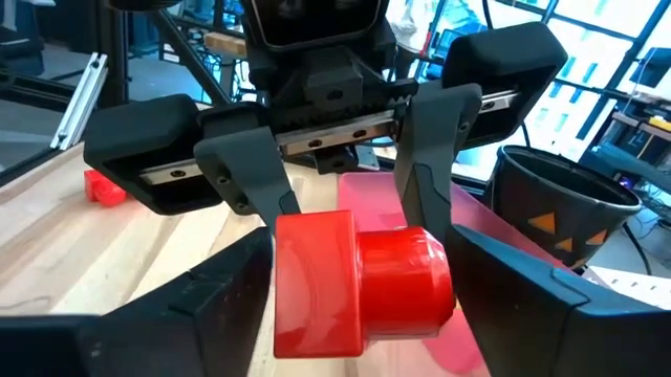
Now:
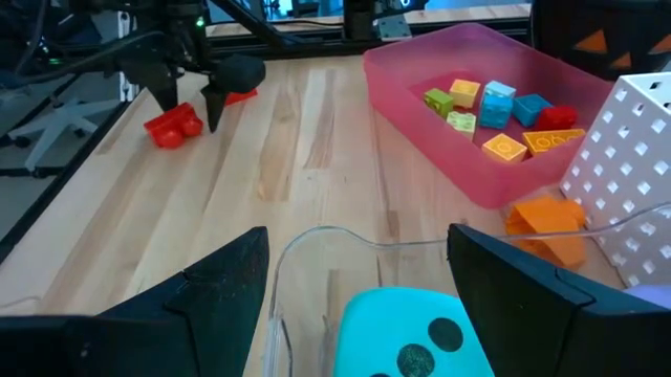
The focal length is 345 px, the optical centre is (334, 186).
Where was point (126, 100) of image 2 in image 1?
[57, 147]
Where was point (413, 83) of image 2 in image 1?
[378, 213]
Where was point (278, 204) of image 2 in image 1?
hidden
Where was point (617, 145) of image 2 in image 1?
hidden
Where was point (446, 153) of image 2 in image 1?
hidden
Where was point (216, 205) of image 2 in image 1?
hidden
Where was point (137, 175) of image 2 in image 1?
[38, 242]
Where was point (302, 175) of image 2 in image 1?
hidden
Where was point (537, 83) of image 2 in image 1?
hidden
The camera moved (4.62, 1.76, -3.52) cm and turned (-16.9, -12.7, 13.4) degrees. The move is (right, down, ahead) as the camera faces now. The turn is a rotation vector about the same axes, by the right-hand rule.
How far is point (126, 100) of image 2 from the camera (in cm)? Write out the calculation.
Match in image 1: (57, 147)
Lens distortion: small
Without the rotation = (57, 147) rotated by (16.9, 12.7, -13.4) degrees = (143, 105)
Parallax in x = 143 - 126 = 17 px
Pixels from centre = 143 - 334 = -191 px
Depth = (focal length * move right - pixels from centre * move ahead) / parallax = (345 * 4.62 - (-191) * (-3.52)) / 17 = (1593.9 - 672.32) / 17 = 921.58 / 17 = 54.2 cm
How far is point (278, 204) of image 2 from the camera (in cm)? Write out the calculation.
Match in image 1: hidden, so can't triangulate
Depth ≈ 35.7 cm
